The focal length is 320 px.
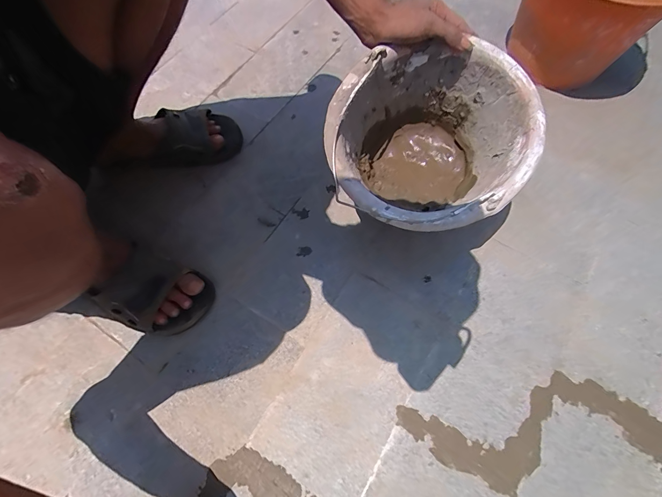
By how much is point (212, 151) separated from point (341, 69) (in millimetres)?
349

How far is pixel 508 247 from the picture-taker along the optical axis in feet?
1.712

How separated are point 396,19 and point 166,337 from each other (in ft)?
1.745

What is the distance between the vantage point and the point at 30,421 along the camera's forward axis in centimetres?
42.5

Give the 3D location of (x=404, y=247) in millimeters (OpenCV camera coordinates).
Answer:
(121, -1, 526)

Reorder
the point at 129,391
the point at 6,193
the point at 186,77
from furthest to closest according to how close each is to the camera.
1. the point at 186,77
2. the point at 129,391
3. the point at 6,193

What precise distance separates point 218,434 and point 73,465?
0.183 metres

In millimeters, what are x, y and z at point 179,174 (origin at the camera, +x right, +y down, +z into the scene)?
(-269, -132, 571)

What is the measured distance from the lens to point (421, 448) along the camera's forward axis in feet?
1.350

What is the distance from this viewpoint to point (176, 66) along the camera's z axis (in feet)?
2.382

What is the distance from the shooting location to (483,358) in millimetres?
454

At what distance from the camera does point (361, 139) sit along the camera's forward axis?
1.623 feet

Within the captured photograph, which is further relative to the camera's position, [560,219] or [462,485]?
[560,219]

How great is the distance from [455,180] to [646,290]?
33.1 centimetres

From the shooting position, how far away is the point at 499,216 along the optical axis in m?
0.530

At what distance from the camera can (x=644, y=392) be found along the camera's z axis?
17.23 inches

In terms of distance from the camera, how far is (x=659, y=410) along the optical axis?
42.9cm

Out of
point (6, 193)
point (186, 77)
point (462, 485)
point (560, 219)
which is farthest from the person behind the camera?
point (186, 77)

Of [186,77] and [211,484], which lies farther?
[186,77]

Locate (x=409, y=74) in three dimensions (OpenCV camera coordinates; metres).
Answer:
(0.113, -0.252, 0.466)

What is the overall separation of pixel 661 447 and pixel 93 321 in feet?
2.607

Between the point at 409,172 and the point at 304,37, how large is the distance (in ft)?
1.537

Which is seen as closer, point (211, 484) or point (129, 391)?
point (211, 484)
